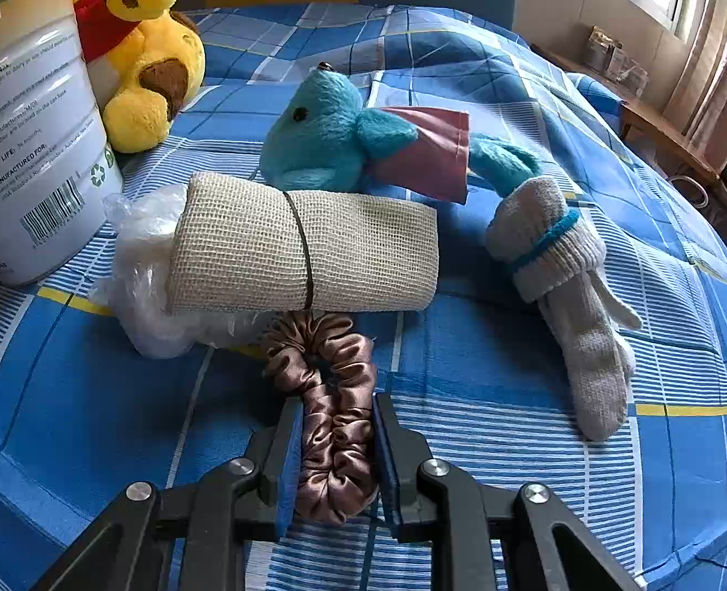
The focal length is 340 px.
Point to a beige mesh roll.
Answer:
(295, 245)

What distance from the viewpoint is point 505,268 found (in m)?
0.171

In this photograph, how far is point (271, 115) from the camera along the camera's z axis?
0.808ft

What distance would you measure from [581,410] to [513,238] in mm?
85

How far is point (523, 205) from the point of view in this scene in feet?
0.464

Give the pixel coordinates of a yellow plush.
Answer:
(142, 51)

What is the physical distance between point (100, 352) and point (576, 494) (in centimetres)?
22.0

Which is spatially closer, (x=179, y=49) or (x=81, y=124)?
(x=81, y=124)

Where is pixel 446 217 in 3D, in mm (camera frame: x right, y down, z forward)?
(49, -46, 190)

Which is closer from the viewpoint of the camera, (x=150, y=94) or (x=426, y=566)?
(x=426, y=566)

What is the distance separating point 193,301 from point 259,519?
6.5cm

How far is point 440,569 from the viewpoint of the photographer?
0.048 metres

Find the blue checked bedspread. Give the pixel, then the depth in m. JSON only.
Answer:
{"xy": [71, 424], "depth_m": 0.095}

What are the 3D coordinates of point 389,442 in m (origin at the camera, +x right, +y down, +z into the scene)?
(0.008, 0.042, 0.090)

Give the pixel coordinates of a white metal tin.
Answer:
(10, 128)

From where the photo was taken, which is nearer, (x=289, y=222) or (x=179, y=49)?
(x=289, y=222)

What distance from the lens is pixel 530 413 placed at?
12.6 cm

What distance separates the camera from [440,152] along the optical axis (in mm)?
140

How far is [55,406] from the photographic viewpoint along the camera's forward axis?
97mm

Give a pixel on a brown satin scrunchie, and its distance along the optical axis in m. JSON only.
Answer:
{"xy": [334, 413], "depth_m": 0.110}

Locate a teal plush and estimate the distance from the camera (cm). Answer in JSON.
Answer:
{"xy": [334, 144], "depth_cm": 14.0}

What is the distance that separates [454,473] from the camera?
7.5 cm
